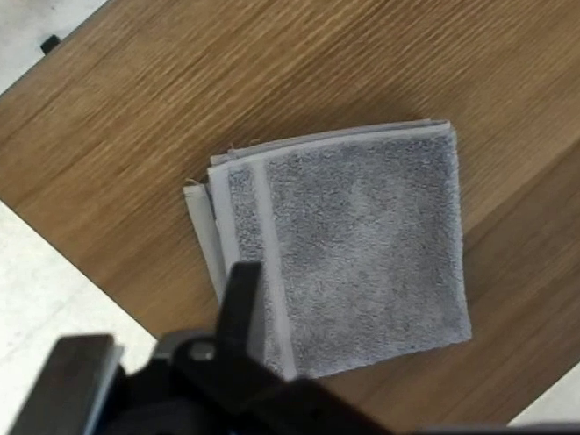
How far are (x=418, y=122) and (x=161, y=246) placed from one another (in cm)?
18.7

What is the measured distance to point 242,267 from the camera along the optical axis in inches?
5.99

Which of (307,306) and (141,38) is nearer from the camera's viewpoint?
(141,38)

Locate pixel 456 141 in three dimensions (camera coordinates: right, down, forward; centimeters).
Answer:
(11.6, -5.3, 44.1)

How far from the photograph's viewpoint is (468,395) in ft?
1.647

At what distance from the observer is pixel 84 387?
0.104m

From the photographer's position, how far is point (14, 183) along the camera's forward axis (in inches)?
15.94

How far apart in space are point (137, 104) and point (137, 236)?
85 mm

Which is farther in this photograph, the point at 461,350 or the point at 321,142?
the point at 461,350

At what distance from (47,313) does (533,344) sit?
862 millimetres

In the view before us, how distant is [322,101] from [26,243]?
80.5 centimetres

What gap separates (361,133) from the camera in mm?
407

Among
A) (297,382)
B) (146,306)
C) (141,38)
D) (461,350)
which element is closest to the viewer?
(297,382)

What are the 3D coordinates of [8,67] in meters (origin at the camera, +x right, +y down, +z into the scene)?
(-0.431, -0.230, 1.020)

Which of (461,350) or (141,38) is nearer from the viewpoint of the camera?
(141,38)

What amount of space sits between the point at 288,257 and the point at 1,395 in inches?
35.86

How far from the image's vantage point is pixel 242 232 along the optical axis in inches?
16.48

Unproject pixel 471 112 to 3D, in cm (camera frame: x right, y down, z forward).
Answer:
(12.6, -7.2, 43.7)

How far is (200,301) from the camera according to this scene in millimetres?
447

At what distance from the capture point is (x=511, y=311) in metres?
0.485

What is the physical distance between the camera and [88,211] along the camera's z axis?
41.7cm

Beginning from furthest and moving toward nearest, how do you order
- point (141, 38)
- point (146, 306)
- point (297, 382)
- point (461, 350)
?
point (461, 350) > point (146, 306) > point (141, 38) > point (297, 382)

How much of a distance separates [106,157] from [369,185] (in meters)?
0.167
